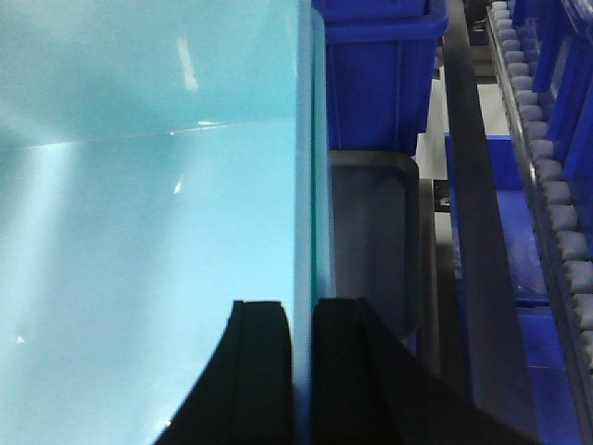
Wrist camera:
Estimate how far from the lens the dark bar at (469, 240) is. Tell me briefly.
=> Approximately 42.5cm.
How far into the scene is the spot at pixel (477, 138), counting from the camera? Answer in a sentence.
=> The camera is 51.9cm from the spot at pixel (477, 138).
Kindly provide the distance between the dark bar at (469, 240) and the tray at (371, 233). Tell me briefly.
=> Estimated: 9.0cm.
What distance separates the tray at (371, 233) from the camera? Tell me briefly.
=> Looks like 45.2cm.
